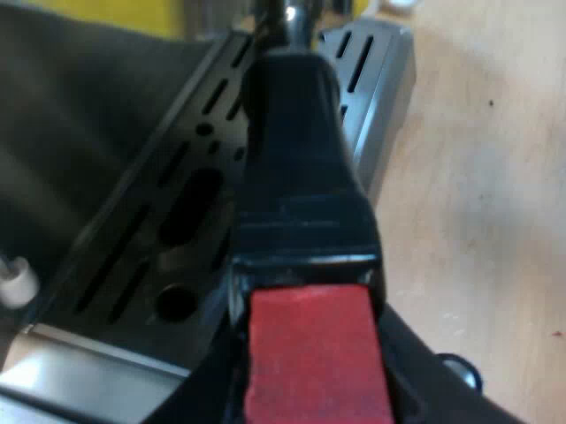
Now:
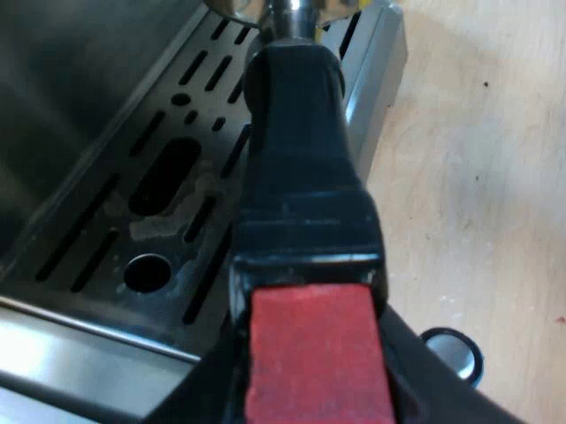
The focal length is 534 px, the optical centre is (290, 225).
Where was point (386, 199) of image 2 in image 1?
[395, 218]
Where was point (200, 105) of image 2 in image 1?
[222, 134]
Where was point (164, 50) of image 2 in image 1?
[186, 81]
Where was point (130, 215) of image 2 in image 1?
[160, 245]
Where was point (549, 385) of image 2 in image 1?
[544, 399]
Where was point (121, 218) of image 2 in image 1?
[152, 249]
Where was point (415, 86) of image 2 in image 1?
[422, 104]
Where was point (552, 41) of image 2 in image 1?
[556, 56]
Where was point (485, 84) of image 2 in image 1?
[491, 103]
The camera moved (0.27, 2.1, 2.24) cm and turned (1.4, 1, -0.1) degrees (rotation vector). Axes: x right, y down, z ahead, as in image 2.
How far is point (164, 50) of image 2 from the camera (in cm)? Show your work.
In image 1: (186, 81)
Lens distortion: small
With the camera's turn undone = (186, 81) rotated by (-1.4, -1, 0.1) degrees = (177, 94)
Parallax in y = 94 - 50 = 44 px
Pixels from centre = 94 - 225 = -131 px
Depth = (focal length · move down - pixels from centre · move ahead) / parallax = (534 · 2.1 - (-131) · 2.24) / 44 = (1121.4 - (-293.44)) / 44 = 1414.84 / 44 = 32.2 cm
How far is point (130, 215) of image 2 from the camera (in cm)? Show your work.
In image 1: (160, 245)
Lens distortion: small
With the camera's turn undone = (160, 245) rotated by (-1.4, -1, 0.1) degrees = (150, 258)
Parallax in y = 258 - 215 = 43 px
Pixels from centre = 258 - 225 = 33 px
Depth = (focal length · move down - pixels from centre · move ahead) / parallax = (534 · 2.1 - 33 · 2.24) / 43 = (1121.4 - 73.92) / 43 = 1047.48 / 43 = 24.4 cm
